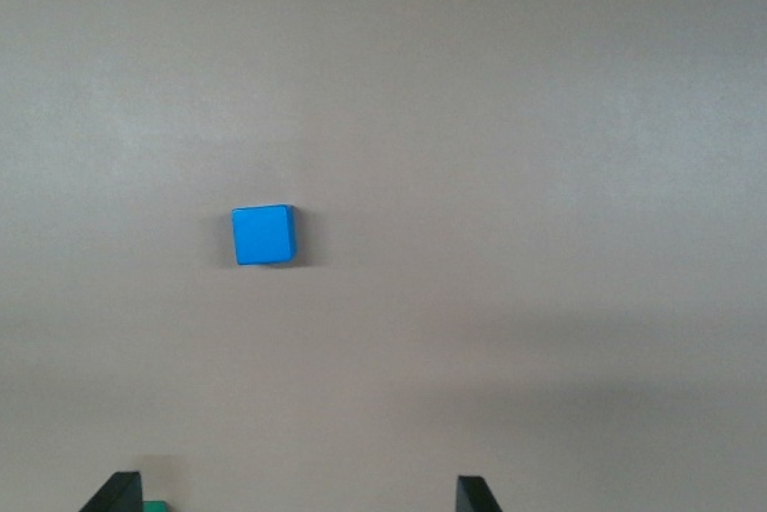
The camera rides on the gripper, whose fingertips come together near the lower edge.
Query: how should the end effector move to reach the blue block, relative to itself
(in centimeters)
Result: 5.3 to the left, 7.8 up, 32.1 forward
